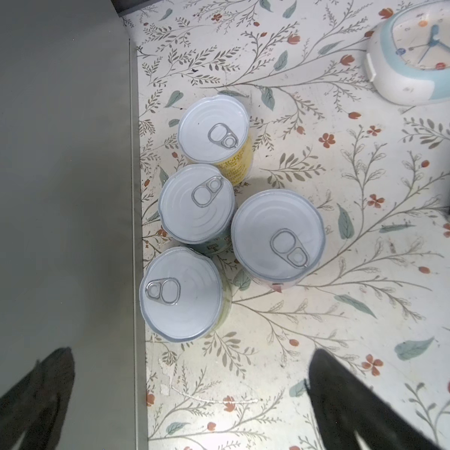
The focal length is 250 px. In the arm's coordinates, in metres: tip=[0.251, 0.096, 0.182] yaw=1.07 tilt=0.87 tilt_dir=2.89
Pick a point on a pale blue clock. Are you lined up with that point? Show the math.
Pale blue clock: pixel (432, 51)
Where the gripper would land if lowered straight down: (238, 338)
Error right in the image ≈ 0.213 m
Error up in the image ≈ 0.248 m
Image right, in the arm's axes = (cos(yaw), sin(yaw)) = (cos(1.07), sin(1.07)) = (0.480, 0.877)
Image up, in the arm's axes = (-sin(yaw), cos(yaw)) = (-0.877, 0.480)
Move = error right · image right + error up · image up = 0.213 · (0.480, 0.877) + 0.248 · (-0.877, 0.480) = (-0.115, 0.306) m
Target = tip + move = (0.251, 0.096) + (-0.115, 0.306) = (0.136, 0.402) m
Distance to move = √((-0.115)² + 0.306²) = 0.327 m
Lined up (within 0.02 m)? 0.327 ≥ 0.02, so no
